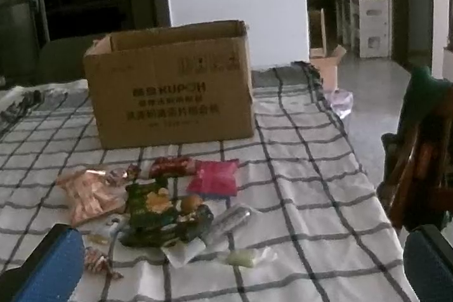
Measure the width of the brown cardboard box at (180, 84) from the image. Report lengths in metres. No need to be exact. Reply in plain English.
=> The brown cardboard box at (180, 84) is approximately 0.23m in width.
Depth of the brown cardboard box at (180, 84) from the viewer? Report lengths in metres. No need to be exact. Reply in plain English.
=> The range from the camera to the brown cardboard box at (180, 84) is 0.53m.
